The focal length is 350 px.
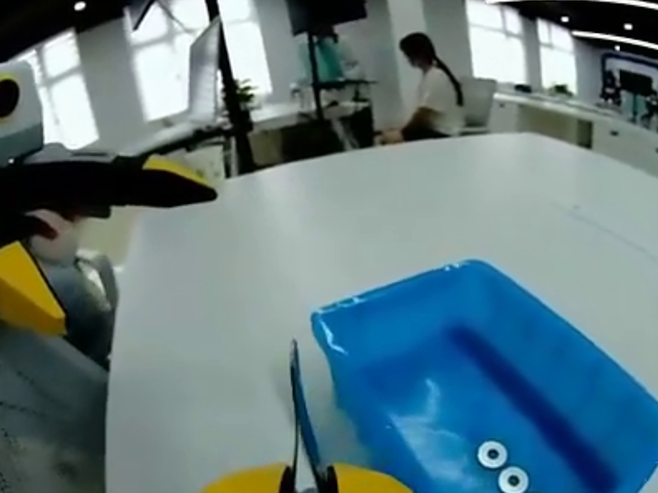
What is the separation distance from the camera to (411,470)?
0.358ft

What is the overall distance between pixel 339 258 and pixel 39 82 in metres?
4.706

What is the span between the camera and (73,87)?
3.051 metres

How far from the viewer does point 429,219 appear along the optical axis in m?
0.410

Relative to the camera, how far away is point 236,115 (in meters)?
0.832

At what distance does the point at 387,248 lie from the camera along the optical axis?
0.357 metres

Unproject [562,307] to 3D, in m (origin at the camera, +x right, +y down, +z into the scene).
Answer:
(0.196, 0.044, 0.243)

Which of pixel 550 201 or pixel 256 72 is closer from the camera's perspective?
pixel 550 201

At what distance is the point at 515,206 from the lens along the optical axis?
0.436 m

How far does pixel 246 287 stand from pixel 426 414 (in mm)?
201

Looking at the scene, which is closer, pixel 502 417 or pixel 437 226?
pixel 502 417

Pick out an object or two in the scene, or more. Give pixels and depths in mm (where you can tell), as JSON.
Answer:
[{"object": "container", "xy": [384, 352], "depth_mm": 210}, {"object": "tweezers", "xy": [298, 402]}]

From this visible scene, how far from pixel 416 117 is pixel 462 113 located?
0.325m

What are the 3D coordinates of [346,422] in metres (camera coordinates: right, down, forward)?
(0.011, 0.098, 0.179)

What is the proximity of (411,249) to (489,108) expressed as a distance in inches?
82.98

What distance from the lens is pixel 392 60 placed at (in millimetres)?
4270

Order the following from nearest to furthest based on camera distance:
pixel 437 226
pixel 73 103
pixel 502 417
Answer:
1. pixel 502 417
2. pixel 437 226
3. pixel 73 103

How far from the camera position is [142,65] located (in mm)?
3322
